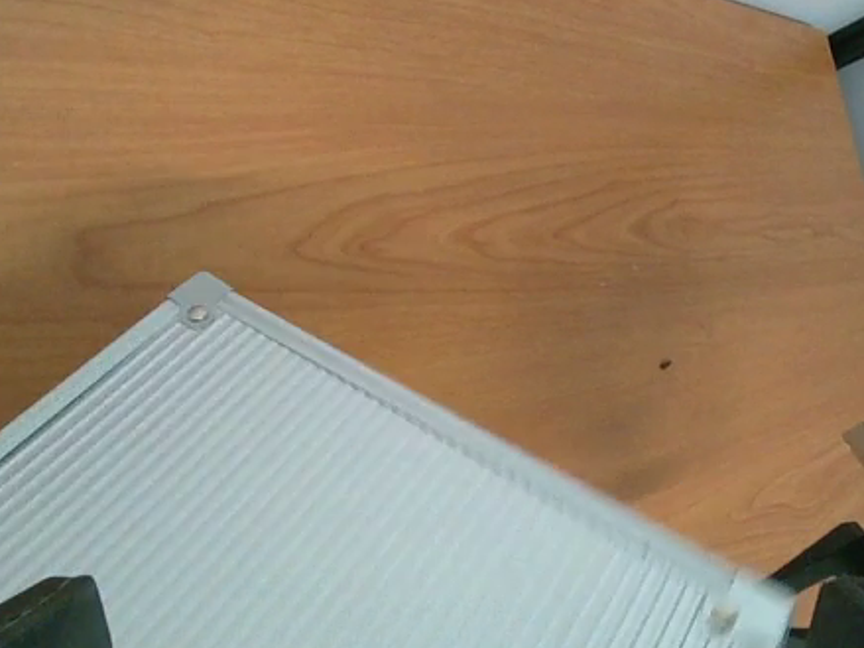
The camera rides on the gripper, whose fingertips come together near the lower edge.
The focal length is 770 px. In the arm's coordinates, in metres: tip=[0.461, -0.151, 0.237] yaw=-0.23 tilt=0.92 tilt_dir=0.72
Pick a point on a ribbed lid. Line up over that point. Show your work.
Ribbed lid: at (321, 597)
Where the gripper would land: (184, 595)
Error right in the picture ≈ 0.027 m
Error up in the picture ≈ -0.001 m
Picture right, in the arm's axes = (cos(yaw), sin(yaw)) = (cos(-0.23), sin(-0.23)) = (0.974, -0.228)
Picture up, in the arm's axes = (-sin(yaw), cos(yaw)) = (0.228, 0.974)
Move = error right × picture right + error up × picture up = 0.027 × (0.974, -0.228) + (-0.001) × (0.228, 0.974) = (0.026, -0.007) m
Goal = tip + move = (0.461, -0.151) + (0.026, -0.007) = (0.487, -0.158) m
Distance to move = √(0.026² + (-0.007)²) = 0.027 m
Lined up to begin with (within 0.02 m)? 0.027 ≥ 0.02, so no
